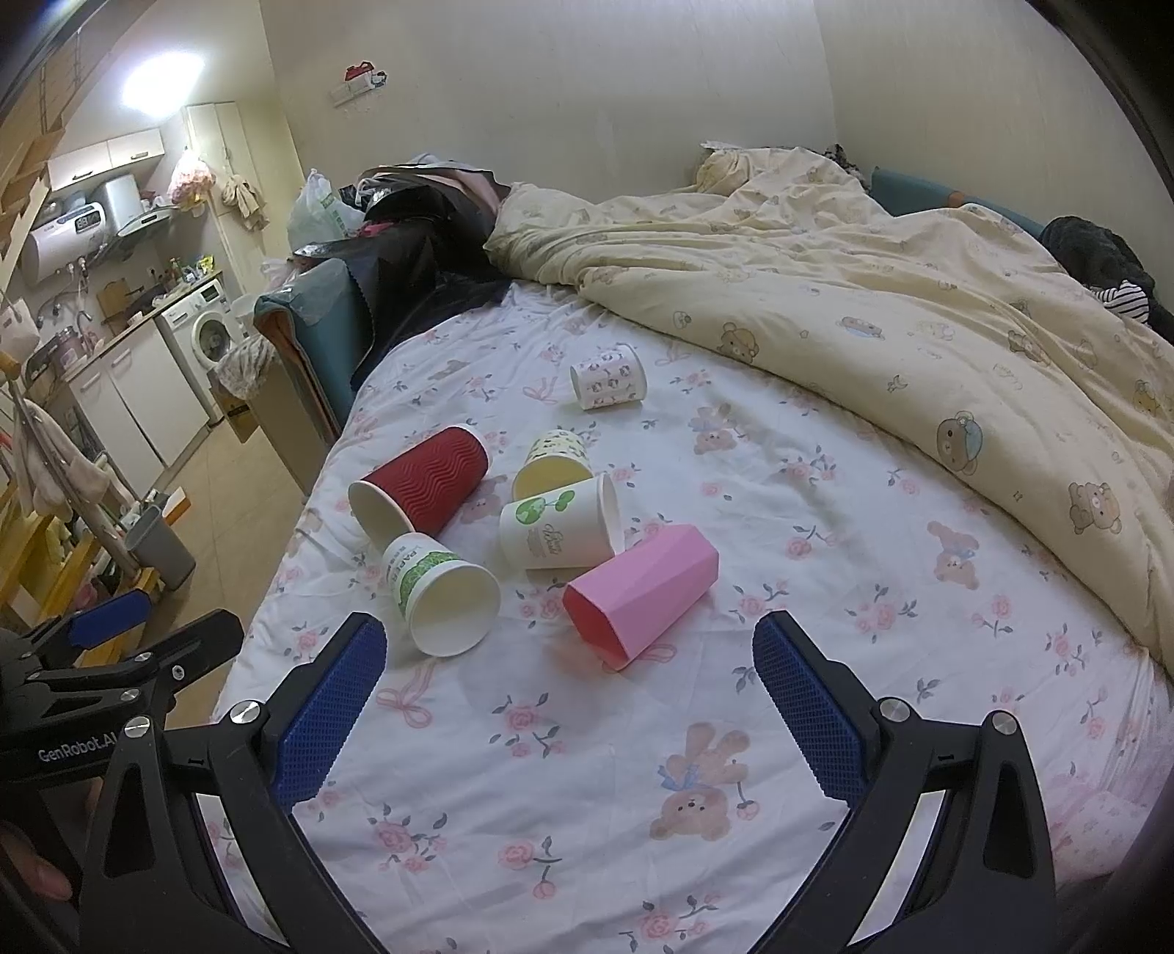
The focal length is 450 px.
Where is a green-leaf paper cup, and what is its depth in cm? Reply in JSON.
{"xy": [441, 591], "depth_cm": 28.1}
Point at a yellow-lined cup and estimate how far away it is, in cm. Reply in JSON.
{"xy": [552, 467], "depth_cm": 34.5}
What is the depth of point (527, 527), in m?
0.317
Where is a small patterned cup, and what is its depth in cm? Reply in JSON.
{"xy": [610, 375], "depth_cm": 47.5}
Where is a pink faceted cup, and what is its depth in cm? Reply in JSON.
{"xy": [640, 593], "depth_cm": 25.6}
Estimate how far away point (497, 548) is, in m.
0.371
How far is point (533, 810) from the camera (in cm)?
21.1
